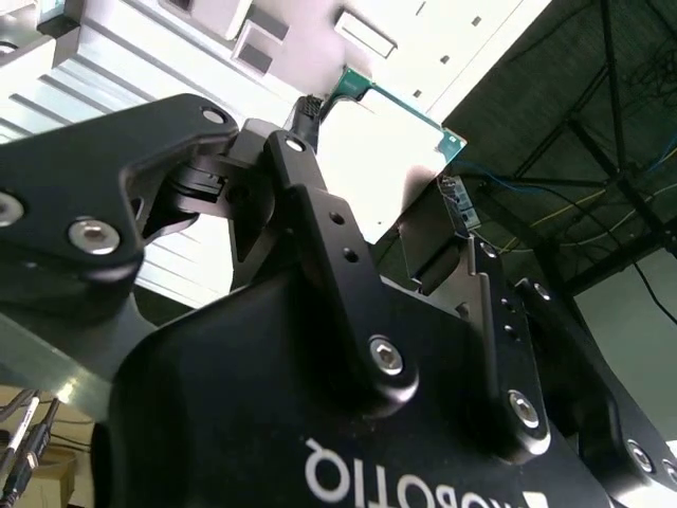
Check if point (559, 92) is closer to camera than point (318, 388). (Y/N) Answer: N
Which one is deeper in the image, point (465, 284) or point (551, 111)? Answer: point (551, 111)
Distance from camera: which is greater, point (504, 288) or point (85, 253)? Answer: point (504, 288)
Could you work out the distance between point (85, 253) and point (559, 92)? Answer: approx. 1.423 m
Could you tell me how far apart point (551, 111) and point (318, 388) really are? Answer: approx. 1.428 m
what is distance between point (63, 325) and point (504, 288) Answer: approx. 0.098 m
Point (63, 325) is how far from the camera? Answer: approx. 0.062 m
